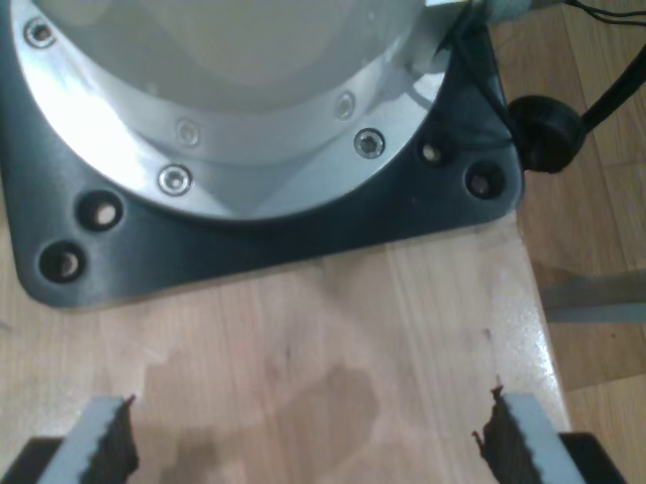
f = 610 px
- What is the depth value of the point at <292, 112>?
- 3.9 in
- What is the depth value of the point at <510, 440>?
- 4.5 in
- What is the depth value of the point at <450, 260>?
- 7.4 in
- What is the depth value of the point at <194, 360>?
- 7.0 in
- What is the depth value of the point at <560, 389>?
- 7.3 in
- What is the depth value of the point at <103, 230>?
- 6.9 in
